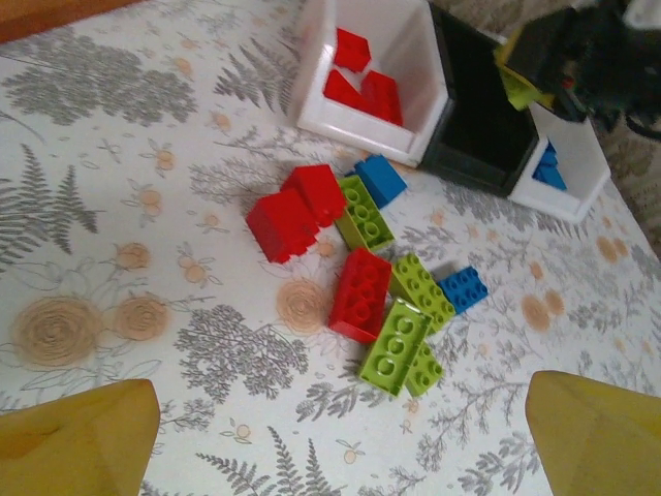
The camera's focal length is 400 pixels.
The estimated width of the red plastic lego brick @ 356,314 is 3.6 centimetres.
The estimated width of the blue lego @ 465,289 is 3.1 centimetres.
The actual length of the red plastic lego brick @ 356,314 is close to 6.6 centimetres.
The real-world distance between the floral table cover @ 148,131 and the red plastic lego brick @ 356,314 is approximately 20.0 centimetres.
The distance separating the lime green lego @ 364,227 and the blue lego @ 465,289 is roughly 10.8 centimetres.
